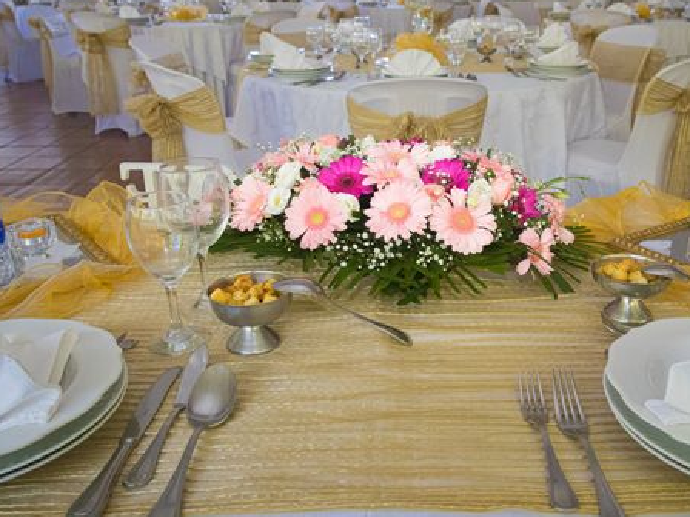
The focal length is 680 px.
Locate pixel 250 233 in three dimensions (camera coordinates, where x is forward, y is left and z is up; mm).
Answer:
(1220, 166, 45)

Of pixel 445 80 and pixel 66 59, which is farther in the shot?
pixel 66 59

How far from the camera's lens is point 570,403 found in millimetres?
767

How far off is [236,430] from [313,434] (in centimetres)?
9

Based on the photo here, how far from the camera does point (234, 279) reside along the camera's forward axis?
988mm

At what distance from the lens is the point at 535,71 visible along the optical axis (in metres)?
3.06

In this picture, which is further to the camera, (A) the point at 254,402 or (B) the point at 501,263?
(B) the point at 501,263

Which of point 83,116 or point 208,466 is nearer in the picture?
point 208,466

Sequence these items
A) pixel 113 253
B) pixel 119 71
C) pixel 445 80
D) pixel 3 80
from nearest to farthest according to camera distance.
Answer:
pixel 113 253
pixel 445 80
pixel 119 71
pixel 3 80

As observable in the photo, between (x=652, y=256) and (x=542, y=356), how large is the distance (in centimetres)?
42

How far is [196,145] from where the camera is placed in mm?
2848

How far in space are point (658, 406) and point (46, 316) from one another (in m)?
0.86

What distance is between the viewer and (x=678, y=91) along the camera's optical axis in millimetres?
2620

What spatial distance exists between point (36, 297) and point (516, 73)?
8.47 feet

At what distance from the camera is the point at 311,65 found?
10.3 ft

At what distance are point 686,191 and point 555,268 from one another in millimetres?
2178

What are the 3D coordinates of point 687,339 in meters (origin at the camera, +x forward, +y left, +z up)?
(0.79, -0.42, -0.10)

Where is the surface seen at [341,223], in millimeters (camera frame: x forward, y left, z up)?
(1040, 5, 53)

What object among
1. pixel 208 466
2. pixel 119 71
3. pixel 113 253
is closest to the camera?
pixel 208 466

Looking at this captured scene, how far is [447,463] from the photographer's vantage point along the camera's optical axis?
2.28 feet

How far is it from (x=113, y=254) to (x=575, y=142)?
2.51 m

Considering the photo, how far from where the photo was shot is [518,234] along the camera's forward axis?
1109mm

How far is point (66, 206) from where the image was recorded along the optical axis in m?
1.49
